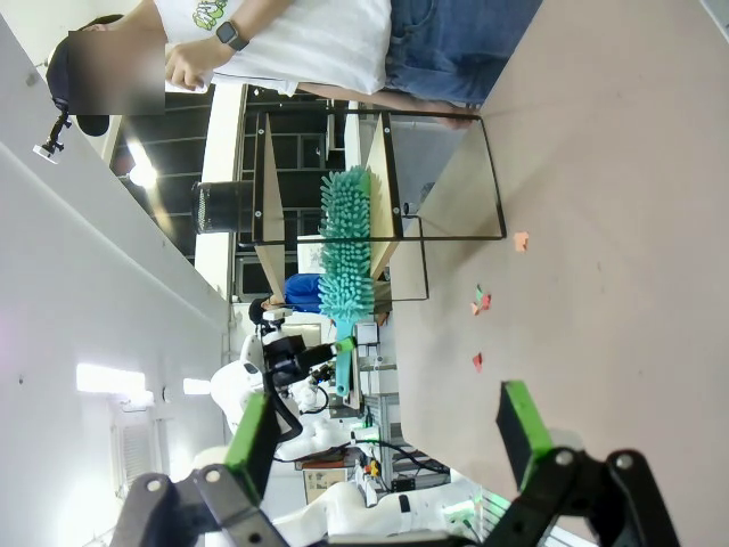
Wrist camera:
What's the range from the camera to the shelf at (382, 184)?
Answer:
About 0.587 m.
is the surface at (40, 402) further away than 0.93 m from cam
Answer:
Yes.
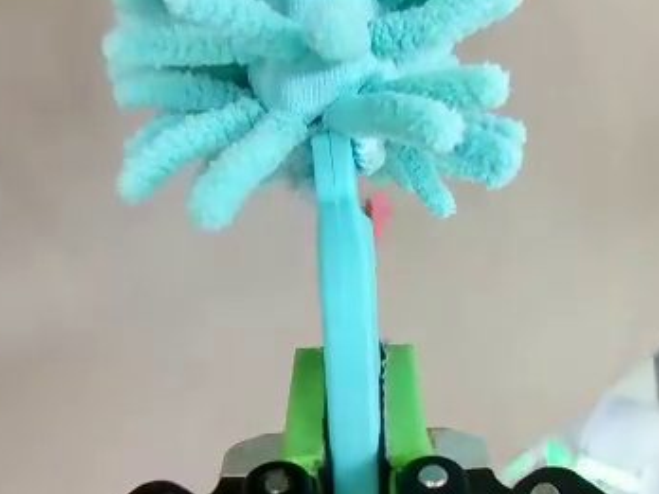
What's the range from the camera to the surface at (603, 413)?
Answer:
About 0.749 m.
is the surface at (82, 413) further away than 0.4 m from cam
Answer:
No.
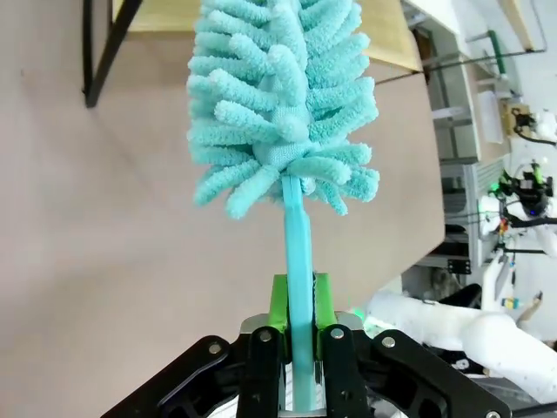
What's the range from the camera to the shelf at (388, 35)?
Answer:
About 0.346 m.
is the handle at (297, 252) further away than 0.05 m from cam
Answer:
Yes.
